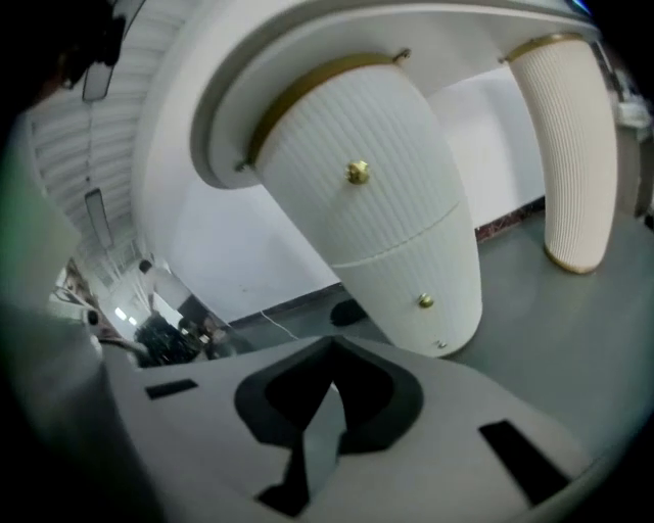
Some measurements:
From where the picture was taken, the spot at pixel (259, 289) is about 134.2 centimeters away.
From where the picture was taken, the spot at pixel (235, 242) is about 105.7 centimeters away.
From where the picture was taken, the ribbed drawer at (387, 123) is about 13.6 centimeters away.
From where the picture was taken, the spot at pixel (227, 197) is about 84.7 centimeters away.
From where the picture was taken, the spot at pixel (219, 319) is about 214.5 centimeters away.
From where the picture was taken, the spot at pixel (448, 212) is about 19.2 centimeters away.
